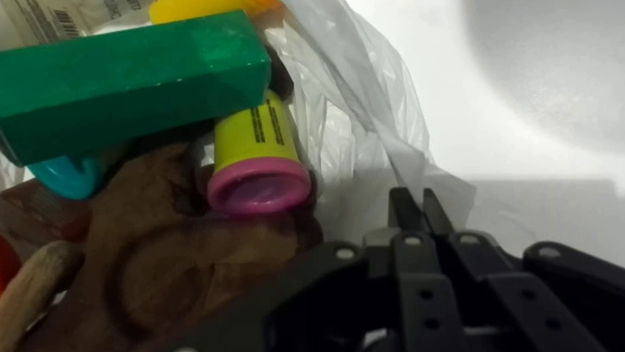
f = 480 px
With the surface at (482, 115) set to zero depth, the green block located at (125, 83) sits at -8.0 cm.
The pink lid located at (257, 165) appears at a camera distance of 22.3 cm.
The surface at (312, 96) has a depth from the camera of 26.3 cm.
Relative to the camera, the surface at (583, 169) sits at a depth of 27.8 cm.
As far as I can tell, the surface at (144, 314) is 20.2 cm from the camera.
